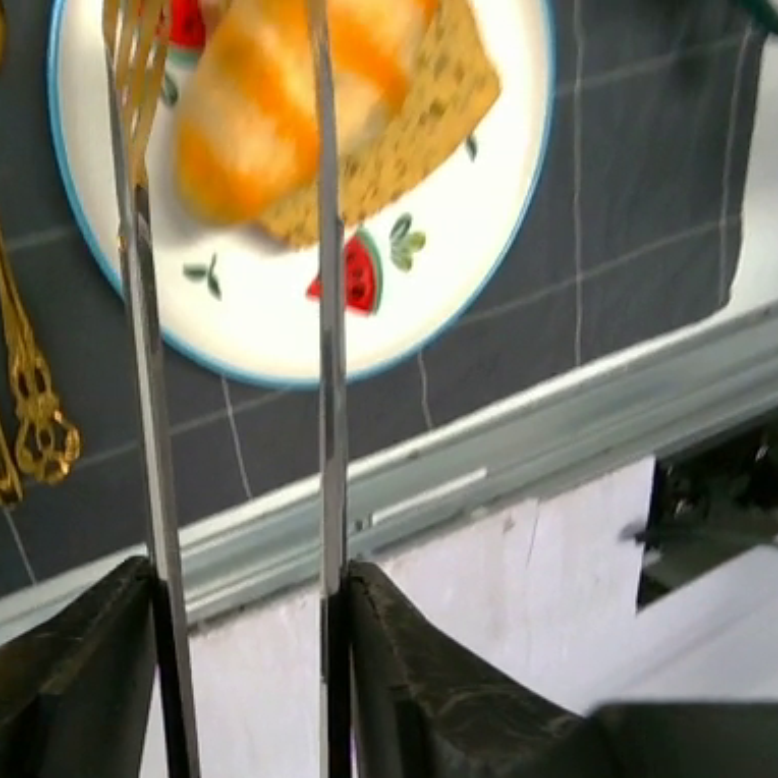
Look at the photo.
Operator: How far left/right must the TCP travel to sit in line with the dark placemat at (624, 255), in mm? Roughly is fine.
Robot: right by 179
Operator: L/R offset to the long striped golden bread roll from the tips, in mm? Roughly is fine.
Robot: left by 5
